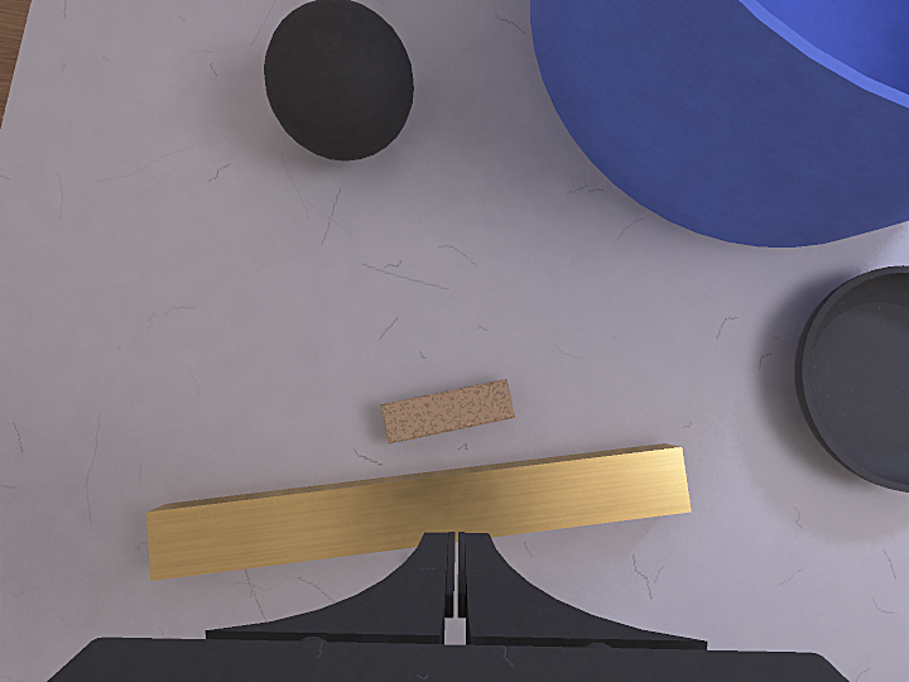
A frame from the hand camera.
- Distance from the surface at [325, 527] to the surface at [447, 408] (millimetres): 66
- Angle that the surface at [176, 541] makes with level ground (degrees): 0
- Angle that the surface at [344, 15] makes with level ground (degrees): 23
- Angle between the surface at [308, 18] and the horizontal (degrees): 23
